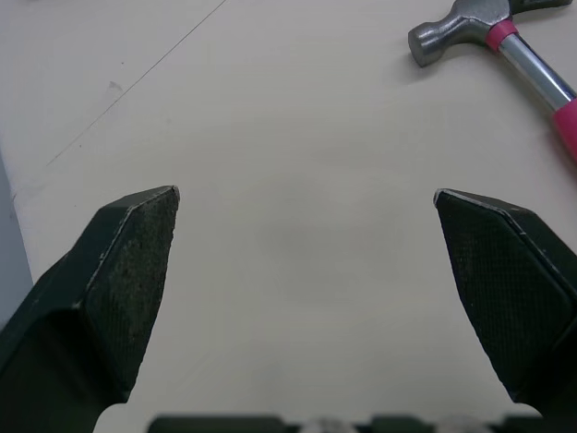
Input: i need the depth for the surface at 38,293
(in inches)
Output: 2.2
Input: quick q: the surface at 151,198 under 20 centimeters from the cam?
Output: yes
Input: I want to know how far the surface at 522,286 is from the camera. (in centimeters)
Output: 6.4
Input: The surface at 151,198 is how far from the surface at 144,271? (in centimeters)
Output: 1.7
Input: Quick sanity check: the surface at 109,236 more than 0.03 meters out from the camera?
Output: yes
